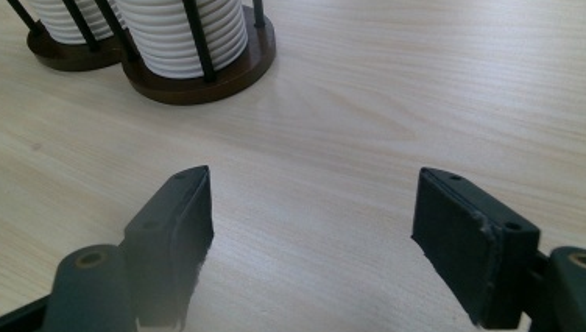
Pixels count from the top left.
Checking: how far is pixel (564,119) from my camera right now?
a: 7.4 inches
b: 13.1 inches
a: 7.4 inches
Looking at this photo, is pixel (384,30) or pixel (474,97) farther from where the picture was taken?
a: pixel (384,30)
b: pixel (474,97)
a: pixel (384,30)
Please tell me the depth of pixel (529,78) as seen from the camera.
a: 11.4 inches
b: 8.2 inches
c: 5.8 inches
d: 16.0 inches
b: 8.2 inches
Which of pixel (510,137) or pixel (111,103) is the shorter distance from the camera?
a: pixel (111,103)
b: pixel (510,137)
b: pixel (510,137)
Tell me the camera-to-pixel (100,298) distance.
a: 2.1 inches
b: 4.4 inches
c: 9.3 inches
a: 2.1 inches
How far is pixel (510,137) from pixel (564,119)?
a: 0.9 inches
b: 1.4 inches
b: 1.4 inches
